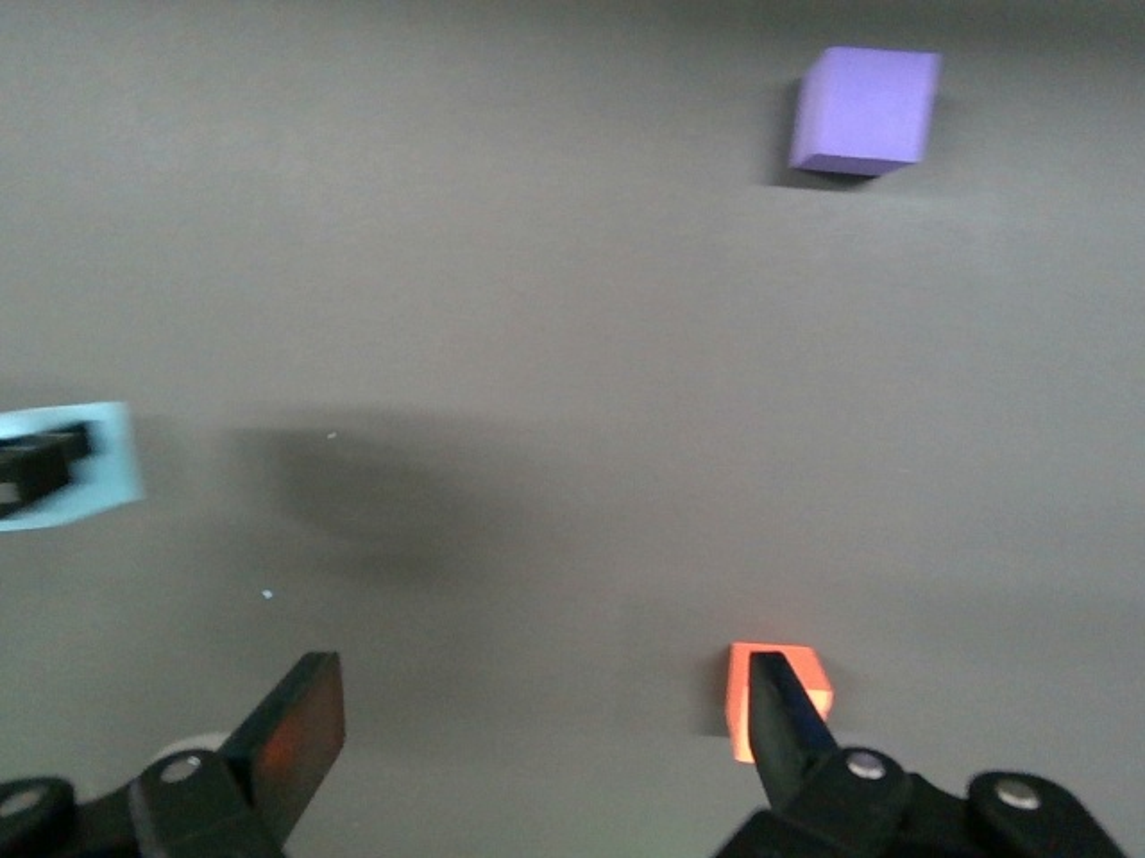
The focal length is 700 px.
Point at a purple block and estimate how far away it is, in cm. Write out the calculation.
Pixel: (866, 109)
Edges: (854, 176), (874, 49)
Apparent span = √((874 − 854)² + (176 − 49)²) = 129 px
Actual span ≈ 7.3 cm
Depth = focal length × actual span ÷ apparent span = 700 × 7.3 ÷ 129 = 39.6 cm
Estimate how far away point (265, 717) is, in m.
0.122
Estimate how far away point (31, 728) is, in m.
0.615
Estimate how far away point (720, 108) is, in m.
0.459
